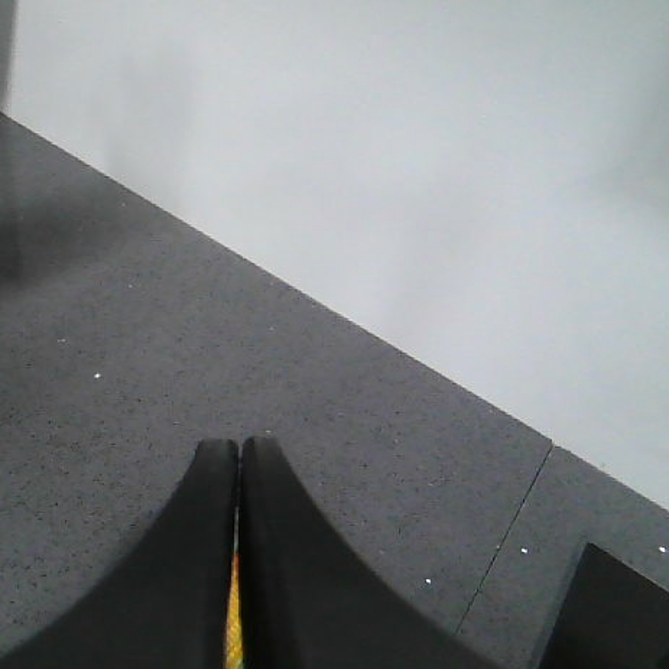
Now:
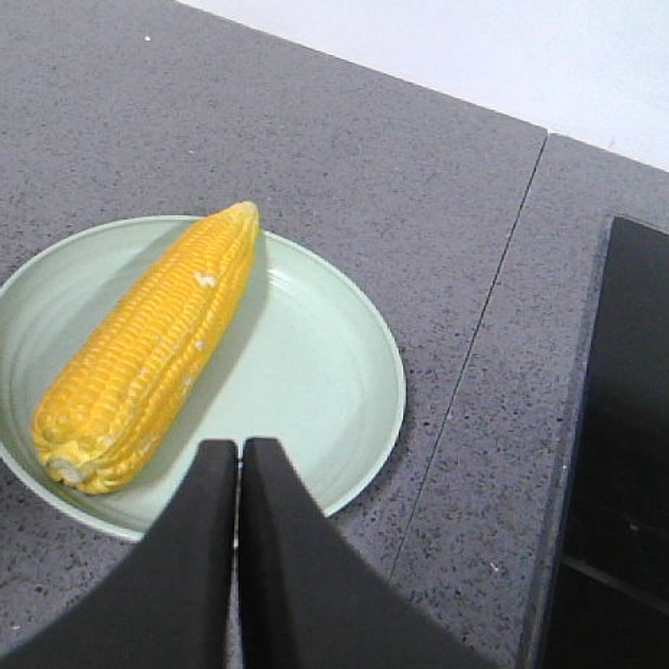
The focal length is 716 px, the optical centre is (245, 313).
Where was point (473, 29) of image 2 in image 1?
[500, 356]
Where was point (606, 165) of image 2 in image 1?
[594, 484]
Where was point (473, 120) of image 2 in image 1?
[492, 424]
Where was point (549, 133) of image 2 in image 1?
[553, 446]
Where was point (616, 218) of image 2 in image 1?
[588, 544]
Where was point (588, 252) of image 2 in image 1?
[559, 571]
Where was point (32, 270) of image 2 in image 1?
hidden
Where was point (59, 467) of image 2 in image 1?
out of view
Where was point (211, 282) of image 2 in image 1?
hidden
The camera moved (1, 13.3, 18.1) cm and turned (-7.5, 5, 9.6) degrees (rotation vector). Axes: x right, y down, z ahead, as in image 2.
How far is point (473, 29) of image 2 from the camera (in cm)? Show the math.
In image 1: (500, 356)
Lens distortion: small
Corrected for the turn = (500, 356) rotated by (7.5, -5, -9.6) degrees = (428, 226)
Disparity in y = 226 − 29 = 197 px
Pixels from centre = 226 − 313 = -87 px
Depth = (focal length × move down − pixels from centre × move ahead) / disparity = (716 × 13.3 − (-87) × 18.1) / 197 = (9522.8 − (-1574.7)) / 197 = 11097.5 / 197 = 56.3 cm
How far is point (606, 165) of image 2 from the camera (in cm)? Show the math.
In image 1: (594, 484)
Lens distortion: small
Corrected for the turn = (594, 484) rotated by (7.5, -5, -9.6) degrees = (529, 331)
Disparity in y = 331 − 165 = 166 px
Pixels from centre = 331 − 313 = 18 px
Depth = (focal length × move down − pixels from centre × move ahead) / disparity = (716 × 13.3 − 18 × 18.1) / 166 = (9522.8 − 325.8) / 166 = 9197 / 166 = 55.4 cm
